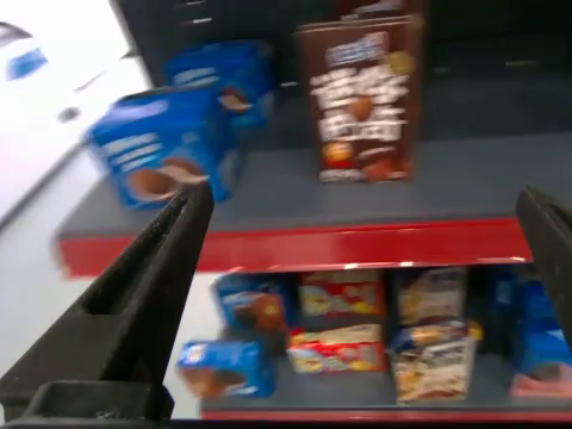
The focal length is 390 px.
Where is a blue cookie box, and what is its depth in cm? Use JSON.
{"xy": [240, 356], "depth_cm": 59.7}
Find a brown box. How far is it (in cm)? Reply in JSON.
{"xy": [359, 53], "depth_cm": 30.8}
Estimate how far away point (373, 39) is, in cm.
30.2
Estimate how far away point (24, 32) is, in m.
2.09
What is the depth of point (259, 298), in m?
0.69
